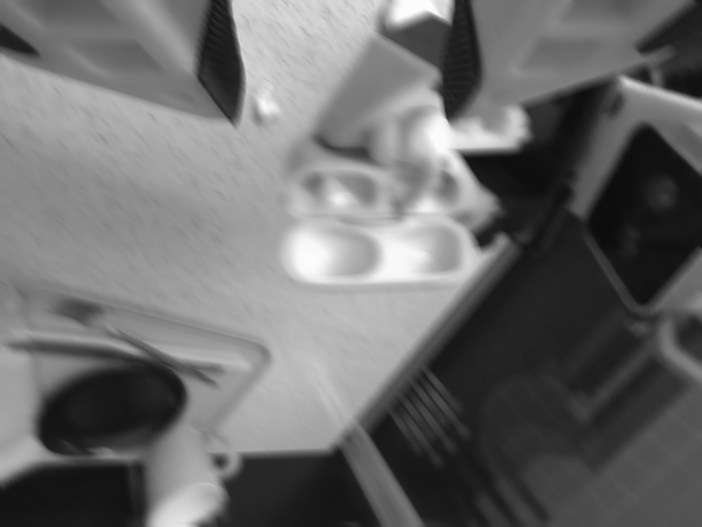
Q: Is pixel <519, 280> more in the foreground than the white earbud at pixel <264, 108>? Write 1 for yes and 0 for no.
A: 0
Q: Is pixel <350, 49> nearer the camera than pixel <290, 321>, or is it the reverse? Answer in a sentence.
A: Of pixel <290, 321> and pixel <350, 49>, the one nearer the lens is pixel <350, 49>.
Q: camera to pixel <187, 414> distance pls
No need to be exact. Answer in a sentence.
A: The distance from the camera to pixel <187, 414> is 55 centimeters.
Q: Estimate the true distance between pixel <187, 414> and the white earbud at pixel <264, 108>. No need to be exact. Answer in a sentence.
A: The distance from pixel <187, 414> to the white earbud at pixel <264, 108> is 40 centimeters.
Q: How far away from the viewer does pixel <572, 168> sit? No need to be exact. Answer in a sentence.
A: Measured from the camera, pixel <572, 168> is 15 centimeters away.
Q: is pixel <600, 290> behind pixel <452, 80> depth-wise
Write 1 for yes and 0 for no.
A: 1
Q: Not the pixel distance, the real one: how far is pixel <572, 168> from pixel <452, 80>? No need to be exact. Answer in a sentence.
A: The vector from pixel <572, 168> to pixel <452, 80> has a length of 9 centimeters.
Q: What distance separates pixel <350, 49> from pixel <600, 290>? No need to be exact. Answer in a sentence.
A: The vector from pixel <350, 49> to pixel <600, 290> has a length of 52 centimeters.
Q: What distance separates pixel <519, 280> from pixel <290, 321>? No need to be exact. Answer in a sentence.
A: A string stretched from pixel <519, 280> to pixel <290, 321> would measure 41 centimeters.
